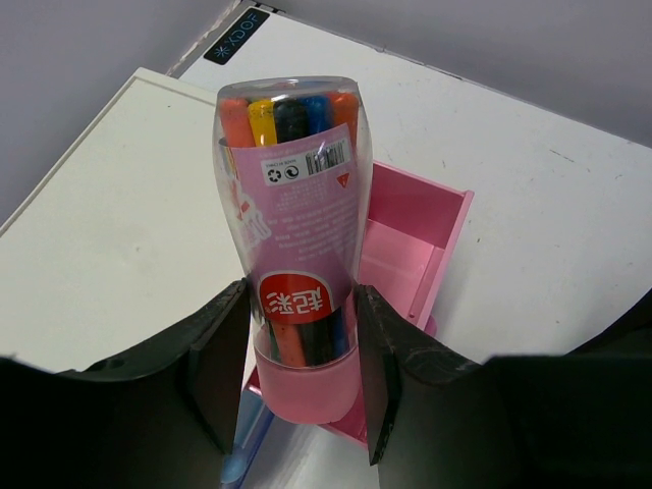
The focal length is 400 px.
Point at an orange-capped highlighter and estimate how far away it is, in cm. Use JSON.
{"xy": [234, 116], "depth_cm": 10.9}
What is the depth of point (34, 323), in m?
0.199
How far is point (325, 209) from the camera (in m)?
0.120
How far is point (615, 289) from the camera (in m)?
0.359
